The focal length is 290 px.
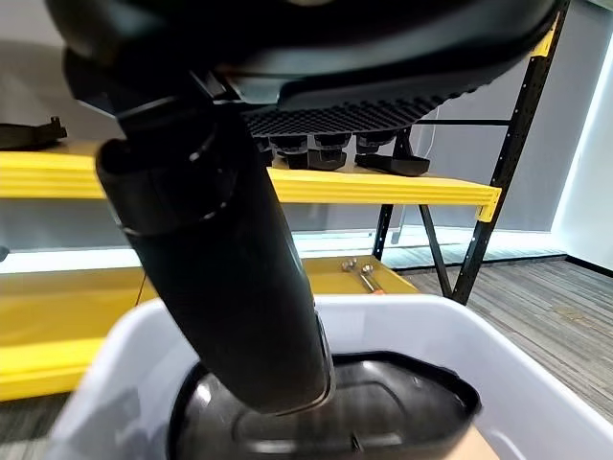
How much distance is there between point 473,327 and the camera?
299 millimetres

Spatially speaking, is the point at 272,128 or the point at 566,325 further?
the point at 566,325

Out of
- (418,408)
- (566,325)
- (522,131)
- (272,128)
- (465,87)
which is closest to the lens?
(465,87)

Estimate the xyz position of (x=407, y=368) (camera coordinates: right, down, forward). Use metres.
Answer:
(0.115, 0.146, 0.319)

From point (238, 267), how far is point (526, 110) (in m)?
0.852

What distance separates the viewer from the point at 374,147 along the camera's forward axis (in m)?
0.125

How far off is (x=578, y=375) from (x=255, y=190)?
1.188 m

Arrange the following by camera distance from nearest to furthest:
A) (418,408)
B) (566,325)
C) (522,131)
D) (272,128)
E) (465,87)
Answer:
(465,87) < (272,128) < (418,408) < (522,131) < (566,325)

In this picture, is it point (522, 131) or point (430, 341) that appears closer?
point (430, 341)

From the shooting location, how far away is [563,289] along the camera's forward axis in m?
1.303

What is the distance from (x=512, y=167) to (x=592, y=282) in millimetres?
1233

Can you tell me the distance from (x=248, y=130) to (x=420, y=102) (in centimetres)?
3.7

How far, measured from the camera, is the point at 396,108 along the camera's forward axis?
0.211 ft

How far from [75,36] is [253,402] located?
0.094 meters

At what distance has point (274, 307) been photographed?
0.069 metres

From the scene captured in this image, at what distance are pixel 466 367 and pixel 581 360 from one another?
0.945 meters

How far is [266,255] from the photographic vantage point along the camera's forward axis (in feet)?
0.212

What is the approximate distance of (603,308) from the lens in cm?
117.7

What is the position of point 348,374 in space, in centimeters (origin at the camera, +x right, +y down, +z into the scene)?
(4.9, 15.0, 31.5)

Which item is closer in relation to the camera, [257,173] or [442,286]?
[257,173]

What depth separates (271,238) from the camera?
0.214 ft

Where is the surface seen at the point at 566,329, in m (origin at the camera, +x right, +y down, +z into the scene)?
(0.952, 0.333, 1.028)

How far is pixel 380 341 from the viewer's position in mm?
334
